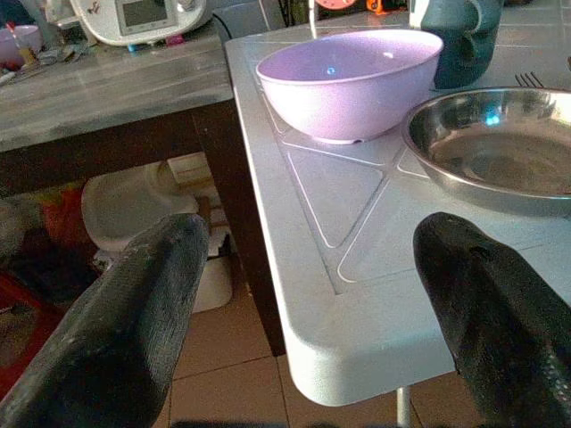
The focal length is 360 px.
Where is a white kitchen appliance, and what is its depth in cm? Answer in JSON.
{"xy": [121, 22], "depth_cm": 73.8}
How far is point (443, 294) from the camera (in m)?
0.09
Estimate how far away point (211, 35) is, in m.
0.75
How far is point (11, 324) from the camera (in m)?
1.06
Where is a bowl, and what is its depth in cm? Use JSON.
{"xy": [342, 88], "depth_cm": 23.2}
